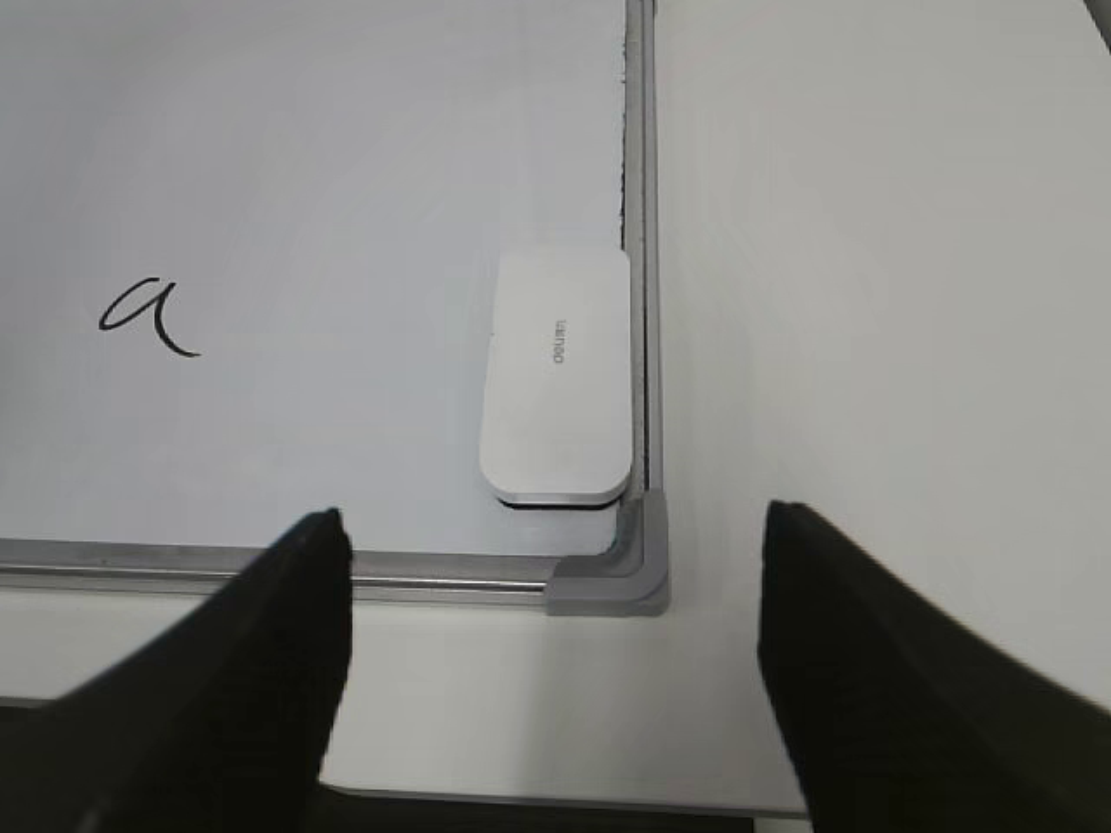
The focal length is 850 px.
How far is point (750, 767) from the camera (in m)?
0.30
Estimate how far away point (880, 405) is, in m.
0.39
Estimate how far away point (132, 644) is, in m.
0.34
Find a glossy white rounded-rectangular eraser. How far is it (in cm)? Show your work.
Pixel: (558, 408)
Edges: (486, 376), (631, 376)
Size in the image = 631 − 486 = 145 px
Real size ≈ 6.7 cm
Distance = focal length × real size ÷ size in the image = 850 × 6.7 ÷ 145 = 39.3 cm
